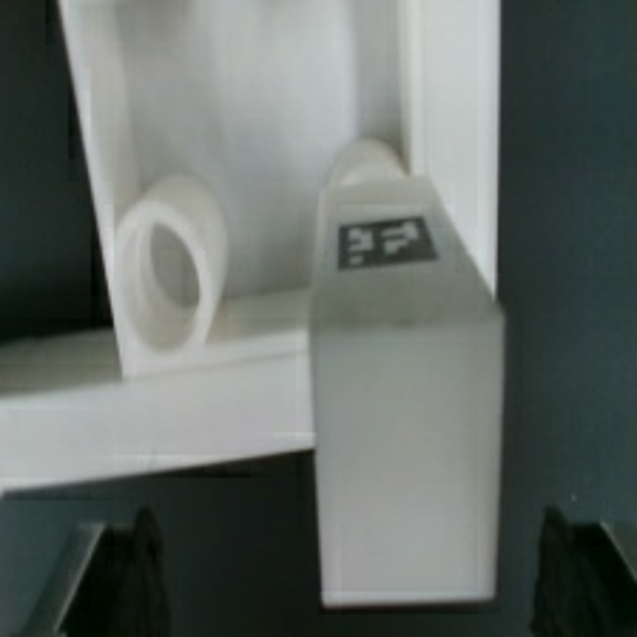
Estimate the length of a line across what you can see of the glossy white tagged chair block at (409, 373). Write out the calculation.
Real size ≈ 3.0 cm
Edge pixels: (314, 373), (501, 373)
Size in pixels = 501 - 314 = 187 px
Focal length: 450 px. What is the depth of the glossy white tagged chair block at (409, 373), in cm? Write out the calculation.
Distance from the camera = focal length × real size / size in pixels = 450 × 3.0 / 187 = 7.2 cm
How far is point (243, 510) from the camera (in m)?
0.196
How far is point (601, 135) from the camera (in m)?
0.160
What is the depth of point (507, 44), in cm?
15.5
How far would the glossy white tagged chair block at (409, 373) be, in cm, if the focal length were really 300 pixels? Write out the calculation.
Distance from the camera = focal length × real size / size in pixels = 300 × 3.0 / 187 = 4.8 cm
